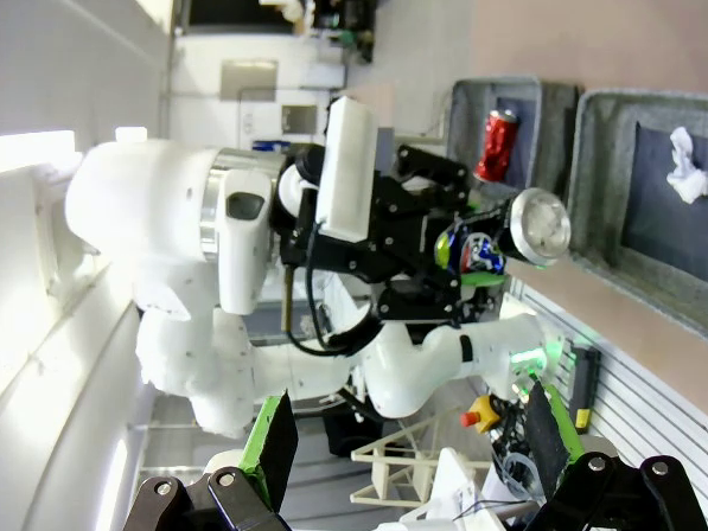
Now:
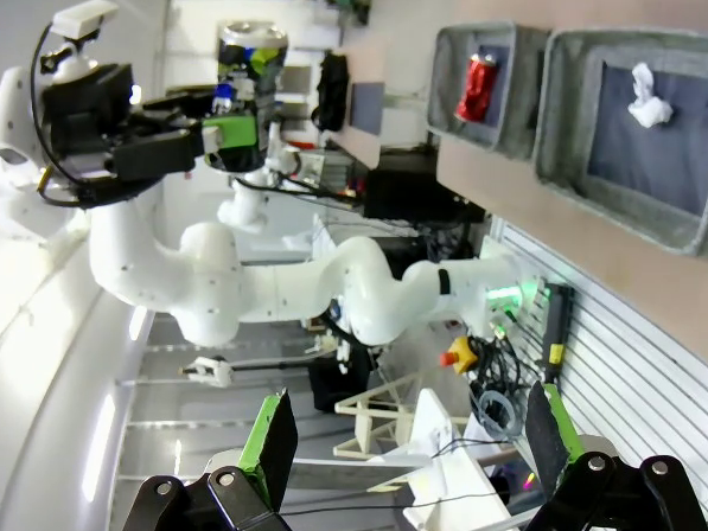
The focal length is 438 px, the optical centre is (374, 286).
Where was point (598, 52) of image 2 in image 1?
[631, 112]
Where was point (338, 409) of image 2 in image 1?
[354, 457]
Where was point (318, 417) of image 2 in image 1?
[333, 462]
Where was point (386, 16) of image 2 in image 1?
[390, 53]
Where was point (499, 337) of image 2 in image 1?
[523, 400]
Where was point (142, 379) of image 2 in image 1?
[155, 424]
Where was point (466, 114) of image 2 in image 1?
[486, 174]
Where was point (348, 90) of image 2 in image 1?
hidden
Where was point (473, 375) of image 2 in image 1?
[496, 434]
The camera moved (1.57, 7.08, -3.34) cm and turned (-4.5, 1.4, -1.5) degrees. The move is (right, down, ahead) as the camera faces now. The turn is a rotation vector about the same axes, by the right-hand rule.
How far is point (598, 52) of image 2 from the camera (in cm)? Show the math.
In image 1: (631, 112)
Lens distortion: too large to triangulate
Depth: about 47.6 cm
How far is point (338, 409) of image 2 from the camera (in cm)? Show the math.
In image 1: (354, 457)
Lens distortion: too large to triangulate
Depth: about 248.5 cm
